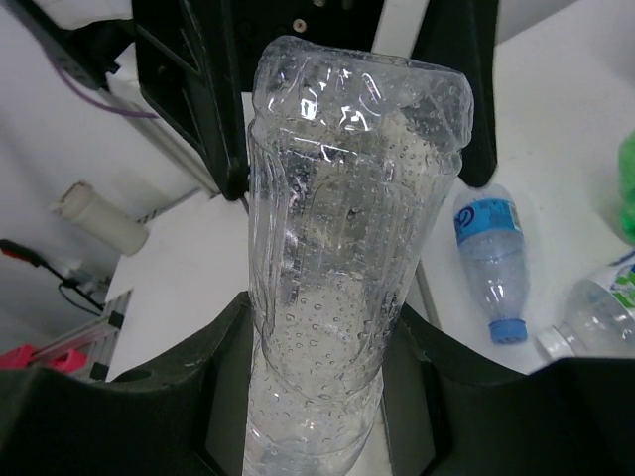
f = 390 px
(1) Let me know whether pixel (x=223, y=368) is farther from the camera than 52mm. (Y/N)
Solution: Y
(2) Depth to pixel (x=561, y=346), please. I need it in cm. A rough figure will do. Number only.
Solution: 31
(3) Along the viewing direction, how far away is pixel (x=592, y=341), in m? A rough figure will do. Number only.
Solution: 0.30
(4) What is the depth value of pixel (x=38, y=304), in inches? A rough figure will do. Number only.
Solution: 42
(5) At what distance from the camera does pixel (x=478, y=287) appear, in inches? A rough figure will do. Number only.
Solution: 15
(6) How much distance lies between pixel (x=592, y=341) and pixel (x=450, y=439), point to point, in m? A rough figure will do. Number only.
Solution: 0.30
